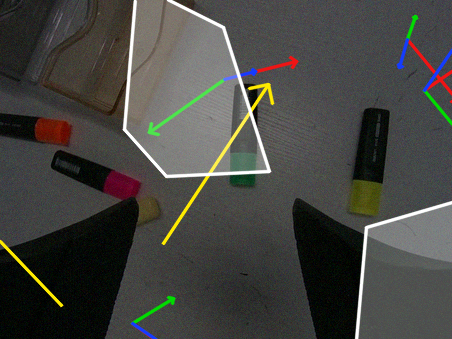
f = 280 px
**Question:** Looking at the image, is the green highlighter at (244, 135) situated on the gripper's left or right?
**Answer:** right

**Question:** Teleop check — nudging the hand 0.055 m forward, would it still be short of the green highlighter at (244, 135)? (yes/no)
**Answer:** yes

